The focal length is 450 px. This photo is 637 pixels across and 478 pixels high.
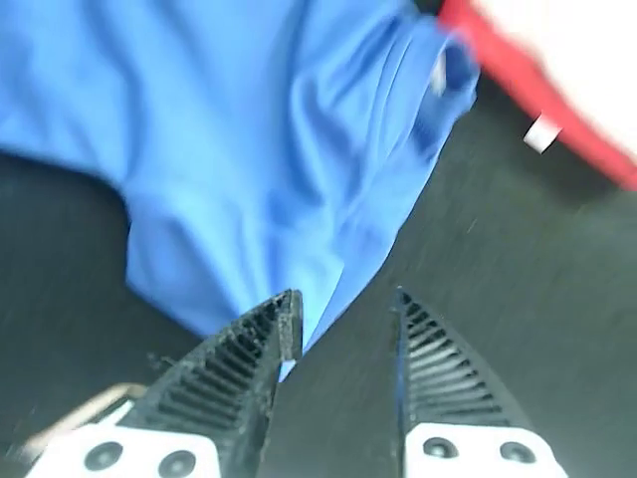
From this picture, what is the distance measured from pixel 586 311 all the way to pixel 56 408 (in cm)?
31.9

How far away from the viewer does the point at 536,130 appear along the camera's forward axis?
268 millimetres

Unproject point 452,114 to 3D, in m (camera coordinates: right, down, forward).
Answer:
(0.078, -0.067, 0.255)

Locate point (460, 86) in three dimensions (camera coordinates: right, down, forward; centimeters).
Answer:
(8.2, -8.2, 25.3)

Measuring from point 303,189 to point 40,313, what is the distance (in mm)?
151

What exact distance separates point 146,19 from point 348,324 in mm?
194

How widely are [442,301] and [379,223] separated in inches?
2.47

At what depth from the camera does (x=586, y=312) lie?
0.956ft

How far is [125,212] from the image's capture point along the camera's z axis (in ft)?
0.778

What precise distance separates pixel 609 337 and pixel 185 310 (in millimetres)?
270

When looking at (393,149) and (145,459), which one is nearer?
(145,459)

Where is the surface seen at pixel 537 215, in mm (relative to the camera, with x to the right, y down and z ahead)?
(136, -10, 276)

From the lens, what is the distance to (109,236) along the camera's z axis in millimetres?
237

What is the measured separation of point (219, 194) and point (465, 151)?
142 mm

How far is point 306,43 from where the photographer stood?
0.777 ft

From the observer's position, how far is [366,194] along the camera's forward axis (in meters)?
0.254

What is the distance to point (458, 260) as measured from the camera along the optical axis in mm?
270

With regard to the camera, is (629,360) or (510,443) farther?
(629,360)

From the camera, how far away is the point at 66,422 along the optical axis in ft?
0.800

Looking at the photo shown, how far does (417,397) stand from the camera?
3.49 inches
